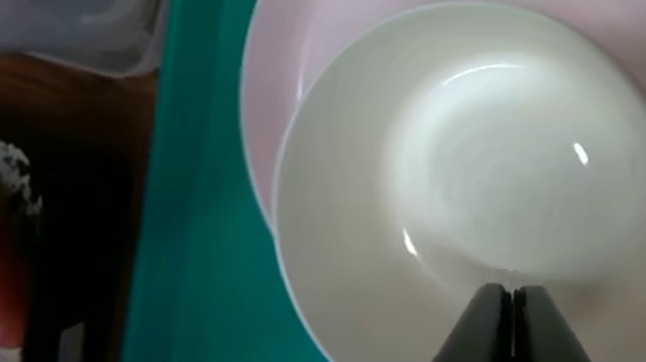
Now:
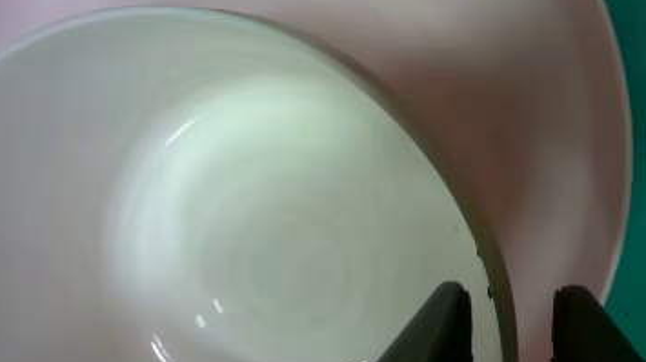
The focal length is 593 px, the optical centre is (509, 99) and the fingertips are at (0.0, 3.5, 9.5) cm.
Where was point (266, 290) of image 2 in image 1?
[490, 203]
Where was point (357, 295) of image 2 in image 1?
[556, 210]
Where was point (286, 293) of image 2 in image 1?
[504, 206]
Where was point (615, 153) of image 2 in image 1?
out of view
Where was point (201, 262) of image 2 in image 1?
[443, 182]
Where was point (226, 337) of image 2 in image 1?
[458, 236]
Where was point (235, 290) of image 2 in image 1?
[467, 203]
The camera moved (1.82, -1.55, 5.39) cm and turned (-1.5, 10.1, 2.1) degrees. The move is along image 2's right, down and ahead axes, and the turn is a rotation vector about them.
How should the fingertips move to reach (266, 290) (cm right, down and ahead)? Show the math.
Same point in image 1: (490, 203)
Lens distortion: small
With the camera's turn undone = (490, 203) rotated by (1.5, -10.1, -2.1) degrees = (388, 192)
Shift in x = 388 - 266 = 122 px
Pixels from centre = 388 - 509 = -121 px
Depth = (focal length * move right - pixels from centre * move ahead) / shift = (593 * 1.82 - (-121) * 5.39) / 122 = (1079.26 - (-652.19)) / 122 = 1731.45 / 122 = 14.2 cm
Right of the camera = (x - centre x) * depth / focal length = (266 - 509) * 14.2 / 593 = -5.8 cm
Down from the camera = (y - centre y) * depth / focal length = (290 - 99) * 14.2 / 593 = 4.6 cm
Offset = (right, down, depth) - fingertips = (-5.8, 4.6, 14.2) - (0.0, 3.5, 9.5) = (-5.8, 1.1, 4.7) cm
Between the fingers? no
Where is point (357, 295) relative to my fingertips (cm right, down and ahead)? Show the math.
Same point in image 1: (556, 210)
Lens distortion: small
With the camera's turn undone = (556, 210) rotated by (1.5, -10.1, -2.1) degrees = (455, 194)
Shift in y = 194 - 295 = -101 px
Pixels from centre = 194 - 99 = 95 px
Depth = (focal length * move down - pixels from centre * move ahead) / shift = (593 * (-1.55) - 95 * 5.39) / (-101) = (-919.15 - 512.05) / (-101) = -1431.2 / (-101) = 14.2 cm
Right of the camera = (x - centre x) * depth / focal length = (357 - 509) * 14.2 / 593 = -3.6 cm
Down from the camera = (y - centre y) * depth / focal length = (295 - 99) * 14.2 / 593 = 4.7 cm
Offset = (right, down, depth) - fingertips = (-3.6, 4.7, 14.2) - (0.0, 3.5, 9.5) = (-3.6, 1.2, 4.7) cm
Between the fingers? no
